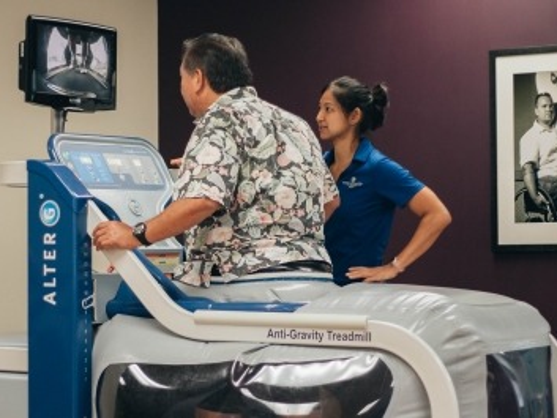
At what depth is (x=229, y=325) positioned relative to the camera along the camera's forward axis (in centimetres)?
294

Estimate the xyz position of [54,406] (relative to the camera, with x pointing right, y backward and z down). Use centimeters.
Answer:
(-55, -310, 49)

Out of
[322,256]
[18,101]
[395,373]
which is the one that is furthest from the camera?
[18,101]

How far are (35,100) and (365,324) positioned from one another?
147cm

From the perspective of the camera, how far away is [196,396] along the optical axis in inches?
114

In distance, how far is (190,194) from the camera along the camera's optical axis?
9.79 ft

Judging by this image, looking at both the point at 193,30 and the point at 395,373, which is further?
the point at 193,30

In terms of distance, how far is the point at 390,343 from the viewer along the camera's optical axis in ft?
8.97

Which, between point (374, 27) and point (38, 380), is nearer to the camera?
point (38, 380)

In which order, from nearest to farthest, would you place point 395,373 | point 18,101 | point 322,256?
1. point 395,373
2. point 322,256
3. point 18,101

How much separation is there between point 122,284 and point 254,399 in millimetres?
654

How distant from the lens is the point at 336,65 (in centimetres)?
604

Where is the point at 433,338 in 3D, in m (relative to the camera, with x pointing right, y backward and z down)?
(0.34, -2.79, 0.28)

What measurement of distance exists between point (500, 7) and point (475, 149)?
0.64m

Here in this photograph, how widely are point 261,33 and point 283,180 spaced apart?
124 inches

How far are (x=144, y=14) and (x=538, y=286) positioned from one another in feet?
7.59

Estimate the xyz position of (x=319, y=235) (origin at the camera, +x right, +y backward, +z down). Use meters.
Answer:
(0.10, -3.22, 0.07)

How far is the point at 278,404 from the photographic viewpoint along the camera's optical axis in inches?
109

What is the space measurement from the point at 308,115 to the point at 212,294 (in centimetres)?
302

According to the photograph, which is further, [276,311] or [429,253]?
[429,253]

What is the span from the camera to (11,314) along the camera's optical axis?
5447mm

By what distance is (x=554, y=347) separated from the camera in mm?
3285

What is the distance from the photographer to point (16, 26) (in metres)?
5.43
